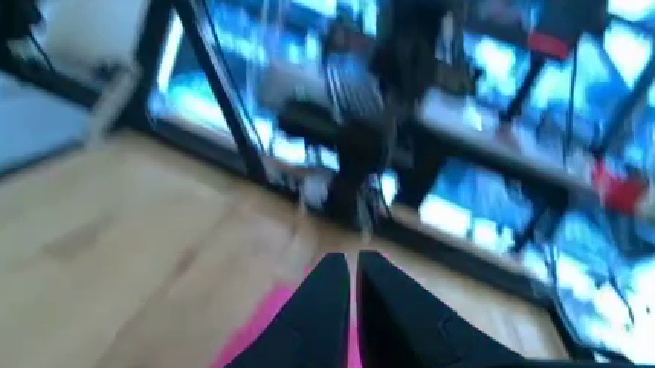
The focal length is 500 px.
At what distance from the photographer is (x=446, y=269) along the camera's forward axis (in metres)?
0.77

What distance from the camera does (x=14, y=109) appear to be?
0.70 m

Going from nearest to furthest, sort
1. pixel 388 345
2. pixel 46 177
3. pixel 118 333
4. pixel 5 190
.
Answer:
pixel 388 345 < pixel 118 333 < pixel 5 190 < pixel 46 177

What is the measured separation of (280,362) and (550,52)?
1.18m

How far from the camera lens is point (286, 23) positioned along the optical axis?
271.5 centimetres

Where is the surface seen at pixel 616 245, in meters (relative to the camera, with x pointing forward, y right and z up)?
(3.139, 1.775, -0.377)

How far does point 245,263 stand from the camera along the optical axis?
0.57 meters

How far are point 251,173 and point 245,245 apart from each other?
0.20m

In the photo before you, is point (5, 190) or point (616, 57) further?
point (616, 57)

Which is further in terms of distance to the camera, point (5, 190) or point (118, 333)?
point (5, 190)

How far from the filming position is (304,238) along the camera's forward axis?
0.69 meters

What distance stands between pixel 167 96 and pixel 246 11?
2.13 meters

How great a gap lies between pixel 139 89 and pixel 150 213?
0.836 feet

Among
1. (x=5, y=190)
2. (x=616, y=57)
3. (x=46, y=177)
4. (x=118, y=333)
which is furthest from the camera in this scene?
(x=616, y=57)

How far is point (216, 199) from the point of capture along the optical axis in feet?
2.25

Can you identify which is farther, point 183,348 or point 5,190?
point 5,190

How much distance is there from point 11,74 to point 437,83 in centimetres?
66.6

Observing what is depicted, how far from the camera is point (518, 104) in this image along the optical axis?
5.051 ft

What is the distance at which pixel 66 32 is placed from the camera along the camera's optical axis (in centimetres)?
290.8

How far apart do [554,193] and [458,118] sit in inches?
10.68

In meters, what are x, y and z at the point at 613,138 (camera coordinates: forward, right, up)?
(3.213, 1.793, 0.288)

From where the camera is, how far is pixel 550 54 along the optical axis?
109.5 centimetres

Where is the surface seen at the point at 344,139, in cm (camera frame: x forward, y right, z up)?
(73.4, 2.3, 6.5)
